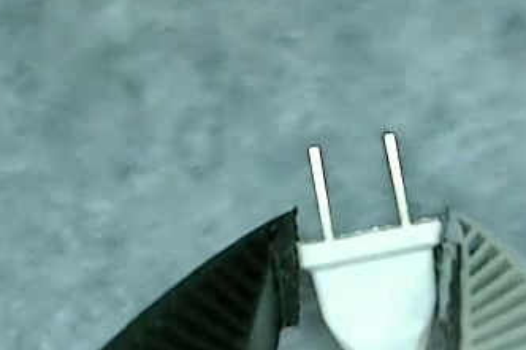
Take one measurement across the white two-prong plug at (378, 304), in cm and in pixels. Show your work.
Physical size: about 1.8 cm
Edge pixels: (319, 303), (435, 305)
Apparent size = sqrt((435 - 319)^2 + (305 - 303)^2) = 116 px
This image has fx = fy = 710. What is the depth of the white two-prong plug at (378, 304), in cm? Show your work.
Depth = focal length * physical size / apparent size = 710 * 1.8 / 116 = 11.0 cm
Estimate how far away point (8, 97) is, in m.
0.112
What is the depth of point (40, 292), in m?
0.121
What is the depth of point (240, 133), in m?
0.109
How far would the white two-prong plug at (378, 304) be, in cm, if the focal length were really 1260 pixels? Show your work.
Depth = focal length * physical size / apparent size = 1260 * 1.8 / 116 = 19.6 cm
